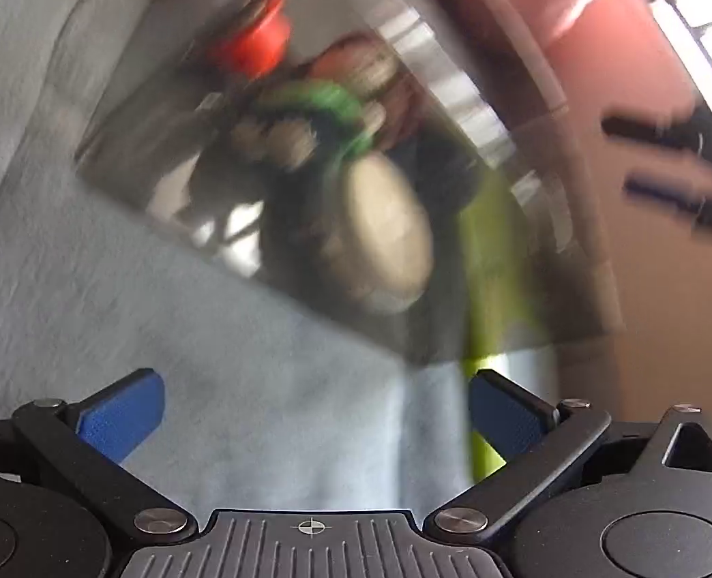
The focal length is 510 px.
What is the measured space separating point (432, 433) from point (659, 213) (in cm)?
49.2

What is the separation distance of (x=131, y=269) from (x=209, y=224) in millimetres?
41

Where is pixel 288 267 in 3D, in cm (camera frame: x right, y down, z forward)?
(-3.3, -1.0, 24.9)

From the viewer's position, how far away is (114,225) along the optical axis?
194mm

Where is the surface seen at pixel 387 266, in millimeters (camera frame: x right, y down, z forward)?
(15, -11, 250)

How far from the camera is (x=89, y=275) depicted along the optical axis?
178mm

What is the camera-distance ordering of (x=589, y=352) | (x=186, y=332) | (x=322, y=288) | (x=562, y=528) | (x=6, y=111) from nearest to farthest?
(x=562, y=528) → (x=6, y=111) → (x=186, y=332) → (x=322, y=288) → (x=589, y=352)

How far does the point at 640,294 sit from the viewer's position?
1.945 ft

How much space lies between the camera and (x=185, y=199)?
0.667 feet

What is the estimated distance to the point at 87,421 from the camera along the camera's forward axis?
0.093m

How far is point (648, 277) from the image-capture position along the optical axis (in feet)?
1.945

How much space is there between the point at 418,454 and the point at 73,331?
23.7cm

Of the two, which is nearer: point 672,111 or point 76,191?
point 76,191

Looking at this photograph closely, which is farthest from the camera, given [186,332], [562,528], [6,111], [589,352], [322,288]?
[589,352]

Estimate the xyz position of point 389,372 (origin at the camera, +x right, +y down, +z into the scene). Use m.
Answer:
(0.023, 0.055, 0.334)

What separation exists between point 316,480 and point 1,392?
0.166m

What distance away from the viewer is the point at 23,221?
0.159 metres

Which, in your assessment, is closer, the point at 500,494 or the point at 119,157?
the point at 500,494

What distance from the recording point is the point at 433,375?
362 mm

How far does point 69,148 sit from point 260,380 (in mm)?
138

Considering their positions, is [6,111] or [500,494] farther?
[6,111]

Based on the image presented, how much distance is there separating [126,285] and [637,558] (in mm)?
194

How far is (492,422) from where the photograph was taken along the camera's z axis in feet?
0.417
